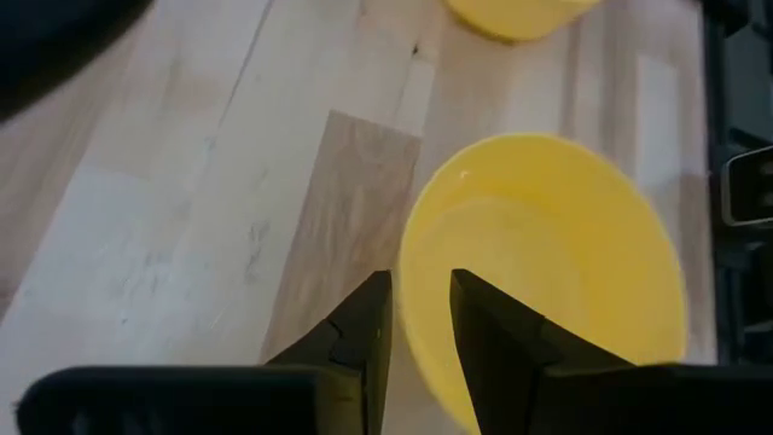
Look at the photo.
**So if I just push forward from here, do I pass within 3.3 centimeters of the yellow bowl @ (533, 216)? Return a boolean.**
false

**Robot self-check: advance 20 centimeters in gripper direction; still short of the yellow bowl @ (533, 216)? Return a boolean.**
false

